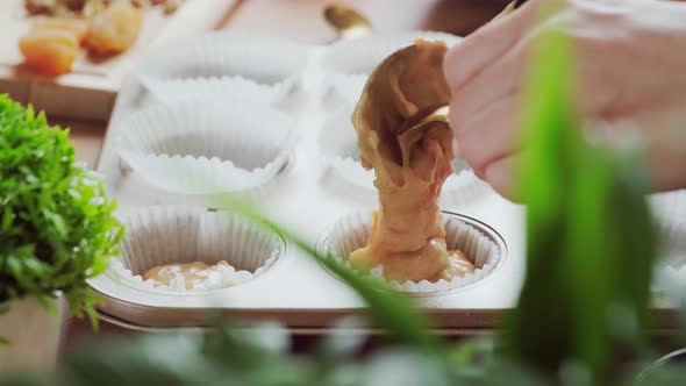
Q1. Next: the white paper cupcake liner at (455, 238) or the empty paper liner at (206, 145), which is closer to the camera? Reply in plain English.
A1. In the depth comparison of the white paper cupcake liner at (455, 238) and the empty paper liner at (206, 145), the closer one is the white paper cupcake liner.

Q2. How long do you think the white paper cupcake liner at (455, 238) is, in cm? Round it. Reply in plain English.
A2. The true length of the white paper cupcake liner at (455, 238), not its pixel size, is 7 cm.

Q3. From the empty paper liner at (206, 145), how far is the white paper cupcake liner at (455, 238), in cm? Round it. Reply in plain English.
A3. The empty paper liner at (206, 145) and the white paper cupcake liner at (455, 238) are 14 cm apart.

